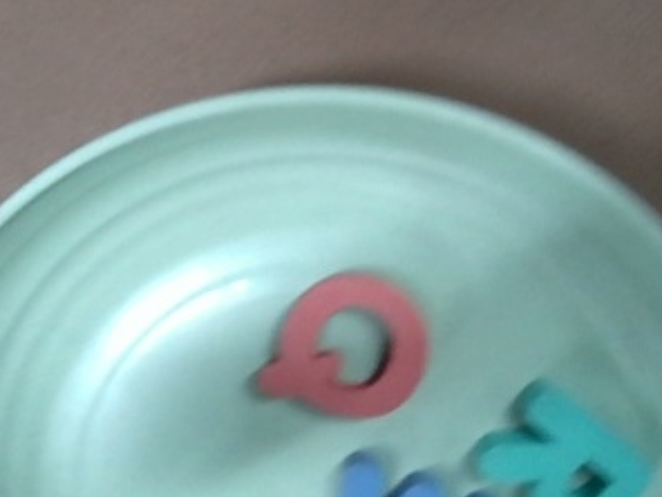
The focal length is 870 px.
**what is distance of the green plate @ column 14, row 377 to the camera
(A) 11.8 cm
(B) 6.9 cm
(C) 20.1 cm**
(C) 20.1 cm

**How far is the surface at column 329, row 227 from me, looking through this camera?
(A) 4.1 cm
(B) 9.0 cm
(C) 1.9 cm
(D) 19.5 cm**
(D) 19.5 cm

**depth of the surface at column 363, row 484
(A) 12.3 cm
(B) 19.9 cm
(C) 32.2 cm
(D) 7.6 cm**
(B) 19.9 cm

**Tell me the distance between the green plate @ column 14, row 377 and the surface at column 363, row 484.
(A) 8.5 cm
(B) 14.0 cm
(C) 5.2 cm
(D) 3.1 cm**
(A) 8.5 cm

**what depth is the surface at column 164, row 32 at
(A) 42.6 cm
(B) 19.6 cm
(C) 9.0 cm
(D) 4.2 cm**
(B) 19.6 cm

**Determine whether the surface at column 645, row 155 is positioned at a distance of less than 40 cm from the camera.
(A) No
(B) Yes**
(B) Yes

